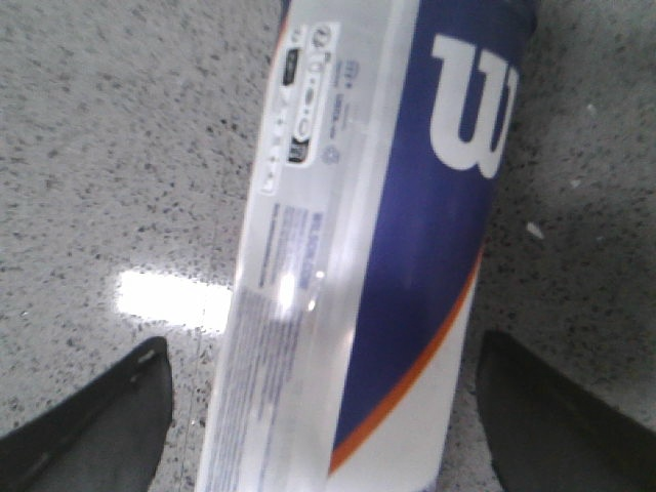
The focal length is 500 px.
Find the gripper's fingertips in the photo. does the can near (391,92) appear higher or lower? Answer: Higher
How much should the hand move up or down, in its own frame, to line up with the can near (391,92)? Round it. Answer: Up by 6 centimetres
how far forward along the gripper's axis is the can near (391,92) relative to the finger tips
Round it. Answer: Approximately 2 centimetres
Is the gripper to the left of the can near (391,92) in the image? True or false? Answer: True
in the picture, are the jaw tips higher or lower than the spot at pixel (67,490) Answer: Higher
